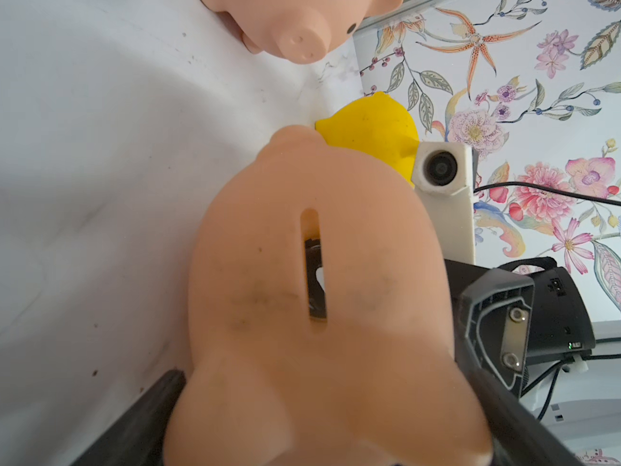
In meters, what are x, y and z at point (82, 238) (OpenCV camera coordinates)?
(-0.070, 0.001, 0.103)

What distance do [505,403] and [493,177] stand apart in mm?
743

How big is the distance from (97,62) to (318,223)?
0.098 m

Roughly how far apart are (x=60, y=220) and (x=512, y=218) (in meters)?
0.798

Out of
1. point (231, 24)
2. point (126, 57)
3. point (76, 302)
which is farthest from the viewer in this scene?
point (231, 24)

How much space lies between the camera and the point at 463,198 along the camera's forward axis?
0.192 meters

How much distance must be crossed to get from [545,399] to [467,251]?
6.13 inches

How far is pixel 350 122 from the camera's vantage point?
31.5 cm

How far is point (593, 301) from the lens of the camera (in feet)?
2.151

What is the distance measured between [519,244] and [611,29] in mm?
455

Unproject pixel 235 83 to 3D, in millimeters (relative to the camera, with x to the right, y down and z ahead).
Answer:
(-47, -89, 199)

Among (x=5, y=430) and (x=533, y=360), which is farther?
(x=533, y=360)

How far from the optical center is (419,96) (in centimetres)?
74.5

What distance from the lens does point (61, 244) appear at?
3.83 inches

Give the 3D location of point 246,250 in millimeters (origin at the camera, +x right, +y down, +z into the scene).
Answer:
(-18, 4, 92)

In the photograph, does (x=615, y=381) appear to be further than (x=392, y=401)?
Yes

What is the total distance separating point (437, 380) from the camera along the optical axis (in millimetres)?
76

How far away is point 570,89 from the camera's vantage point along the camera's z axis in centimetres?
63.5

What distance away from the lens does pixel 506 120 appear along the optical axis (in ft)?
2.241

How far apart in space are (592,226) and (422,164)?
68.9 centimetres

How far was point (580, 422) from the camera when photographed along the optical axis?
274mm

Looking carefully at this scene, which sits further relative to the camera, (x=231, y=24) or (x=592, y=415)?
(x=592, y=415)

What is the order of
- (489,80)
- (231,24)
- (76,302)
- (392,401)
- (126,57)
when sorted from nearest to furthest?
(392,401)
(76,302)
(126,57)
(231,24)
(489,80)
